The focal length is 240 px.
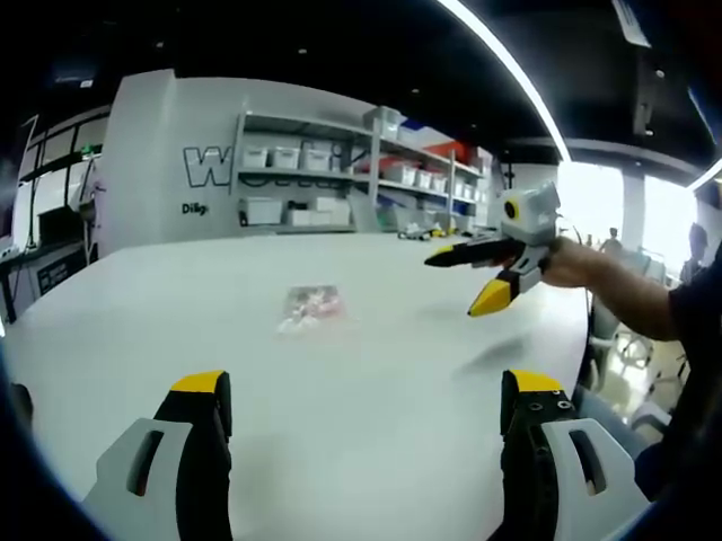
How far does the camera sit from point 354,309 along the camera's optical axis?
34.6 cm

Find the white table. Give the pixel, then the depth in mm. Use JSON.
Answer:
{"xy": [372, 417], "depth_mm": 153}

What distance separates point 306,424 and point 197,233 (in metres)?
2.717

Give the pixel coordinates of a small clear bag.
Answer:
(310,308)

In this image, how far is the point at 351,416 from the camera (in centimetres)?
15.2

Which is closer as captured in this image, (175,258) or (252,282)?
(252,282)

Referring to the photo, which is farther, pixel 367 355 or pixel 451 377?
pixel 367 355

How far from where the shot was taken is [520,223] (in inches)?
9.74

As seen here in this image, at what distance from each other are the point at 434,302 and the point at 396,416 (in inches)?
10.08

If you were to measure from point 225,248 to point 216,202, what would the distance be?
190.3 centimetres

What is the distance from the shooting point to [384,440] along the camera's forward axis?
131mm

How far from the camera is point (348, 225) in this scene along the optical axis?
265.3 cm

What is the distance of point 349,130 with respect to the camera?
2.343m

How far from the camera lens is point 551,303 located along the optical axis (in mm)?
383

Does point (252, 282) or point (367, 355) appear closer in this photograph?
point (367, 355)

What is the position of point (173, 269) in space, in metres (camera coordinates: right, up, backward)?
(-0.488, 0.002, -0.457)

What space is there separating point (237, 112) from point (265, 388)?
3042 mm

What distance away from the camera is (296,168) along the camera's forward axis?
222.2cm

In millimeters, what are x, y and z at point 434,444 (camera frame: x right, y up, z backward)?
(47, -119, -126)
